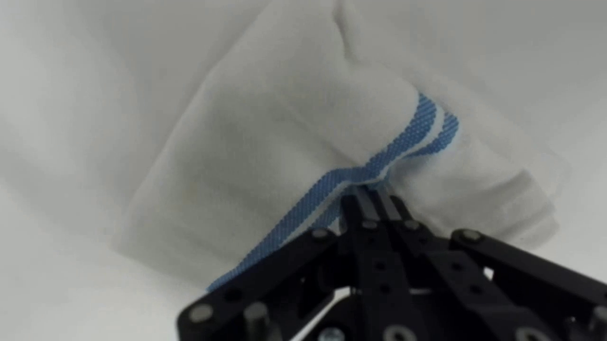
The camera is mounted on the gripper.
So how far away from us is the spot at (14, 67) in this picture (centimetres)? Round it. Digits only.
14
Let me know the depth of the spot at (242, 256). Use centimetres. Round it. Digits only.
18
What depth would a depth sensor at the camera report for the spot at (232, 201) (centimetres)? Round it. Digits only.
17
the depth at the spot at (471, 134) (centimetres)? Round it. Digits only.
16
The spot at (105, 87) — depth (centimetres)? Round it. Digits only.
15
What's the range from the camera to the spot at (156, 92) (centimetres)? Round it. Digits only.
15
